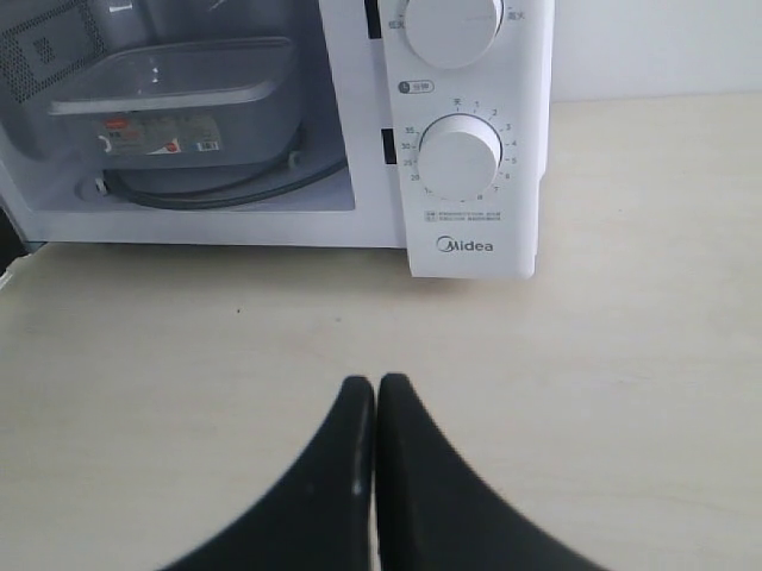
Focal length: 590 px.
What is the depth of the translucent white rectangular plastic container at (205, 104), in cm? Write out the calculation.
Real span ≈ 18.9 cm
Opposite edges: (56, 115), (300, 97)
Span in pixels = sqrt((300 - 56)^2 + (115 - 97)^2) = 245 px
Depth = focal length * real span / span in pixels = 590 * 18.9 / 245 = 45.5 cm
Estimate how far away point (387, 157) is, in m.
0.360
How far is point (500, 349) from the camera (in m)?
0.362
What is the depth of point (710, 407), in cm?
31.0
